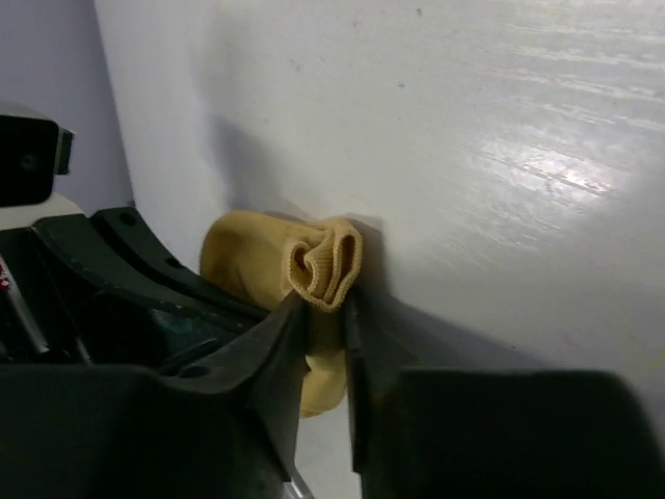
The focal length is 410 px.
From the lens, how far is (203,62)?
0.220m

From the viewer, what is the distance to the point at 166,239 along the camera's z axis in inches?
17.70

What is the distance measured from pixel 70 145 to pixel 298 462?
0.735 feet

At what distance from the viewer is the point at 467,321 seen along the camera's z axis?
108 millimetres

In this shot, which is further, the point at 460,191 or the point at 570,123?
the point at 460,191

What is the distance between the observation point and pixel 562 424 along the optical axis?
0.104ft

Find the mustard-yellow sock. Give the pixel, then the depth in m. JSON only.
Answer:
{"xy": [323, 265], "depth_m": 0.135}

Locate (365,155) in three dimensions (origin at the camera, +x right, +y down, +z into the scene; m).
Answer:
(0.008, -0.028, 0.126)

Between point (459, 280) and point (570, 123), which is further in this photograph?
point (459, 280)

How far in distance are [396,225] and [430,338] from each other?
35 millimetres

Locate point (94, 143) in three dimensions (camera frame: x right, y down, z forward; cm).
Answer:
(-32.4, -13.6, 53.1)

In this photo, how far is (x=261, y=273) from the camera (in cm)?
18.4

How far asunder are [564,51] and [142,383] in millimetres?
83

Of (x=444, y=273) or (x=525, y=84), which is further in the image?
(x=444, y=273)

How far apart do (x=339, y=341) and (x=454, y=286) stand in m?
0.052

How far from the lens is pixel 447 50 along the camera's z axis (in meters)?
0.092

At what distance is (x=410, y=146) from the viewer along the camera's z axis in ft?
0.358

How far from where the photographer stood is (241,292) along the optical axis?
199mm
